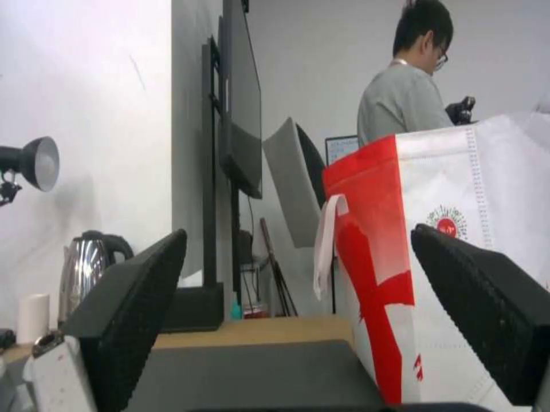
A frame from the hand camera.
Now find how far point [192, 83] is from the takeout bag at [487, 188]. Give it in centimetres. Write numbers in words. One hundred seven centimetres.
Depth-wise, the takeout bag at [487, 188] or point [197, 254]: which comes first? The takeout bag at [487, 188].
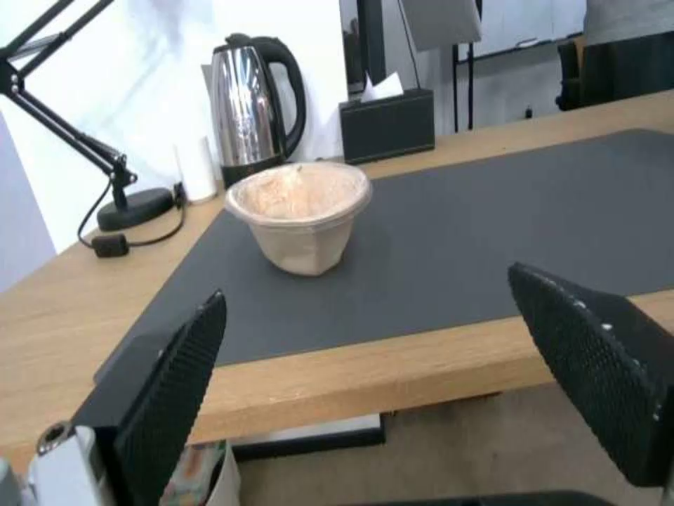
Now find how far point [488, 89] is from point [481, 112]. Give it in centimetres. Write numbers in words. Fourteen centimetres.
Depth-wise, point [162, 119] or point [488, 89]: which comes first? Point [162, 119].
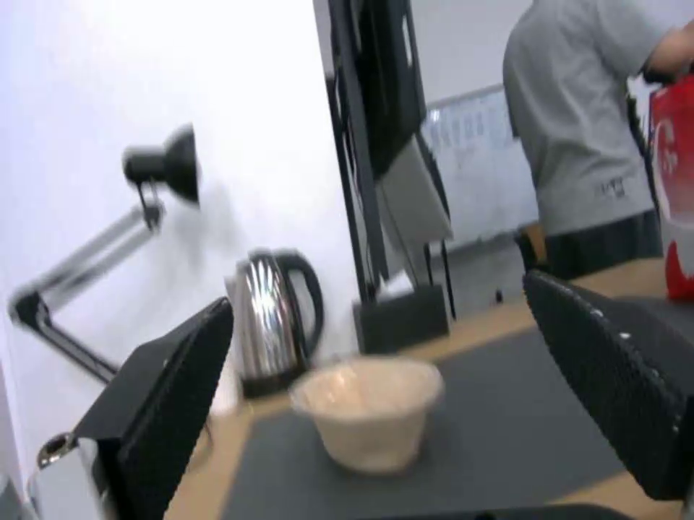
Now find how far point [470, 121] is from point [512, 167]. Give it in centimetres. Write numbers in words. Forty-six centimetres.
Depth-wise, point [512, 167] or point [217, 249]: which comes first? Point [217, 249].
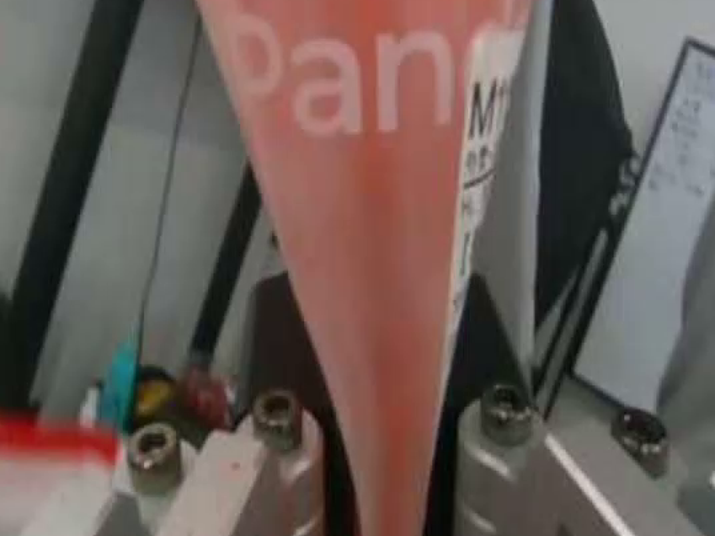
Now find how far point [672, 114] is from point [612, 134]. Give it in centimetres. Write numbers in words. Eighty centimetres.
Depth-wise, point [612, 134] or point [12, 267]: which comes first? Point [12, 267].
